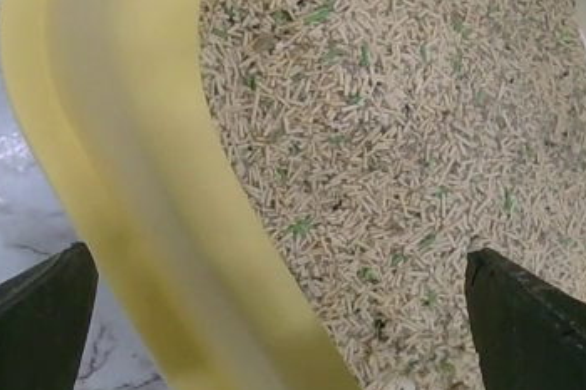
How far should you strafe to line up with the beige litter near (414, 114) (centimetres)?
Close to 5.4 centimeters right.
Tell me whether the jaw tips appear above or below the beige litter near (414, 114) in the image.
In the image, the jaw tips are below the beige litter near (414, 114).
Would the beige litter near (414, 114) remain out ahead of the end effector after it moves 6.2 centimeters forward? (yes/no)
Yes.
